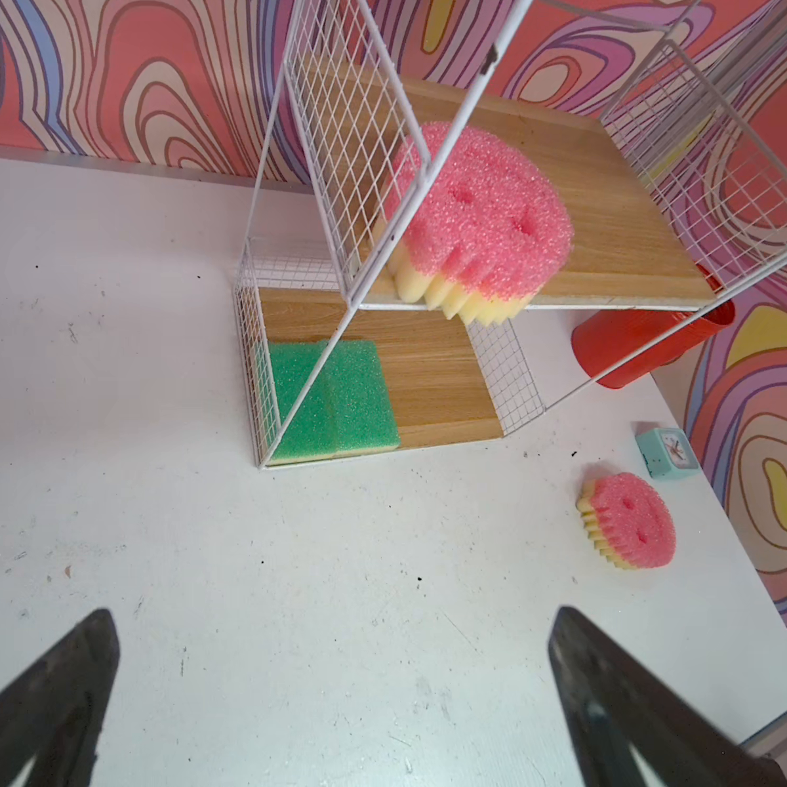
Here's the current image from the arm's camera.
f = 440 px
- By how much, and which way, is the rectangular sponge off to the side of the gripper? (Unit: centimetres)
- Right 1.3 cm
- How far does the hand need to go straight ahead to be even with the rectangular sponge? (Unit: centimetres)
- 30.7 cm
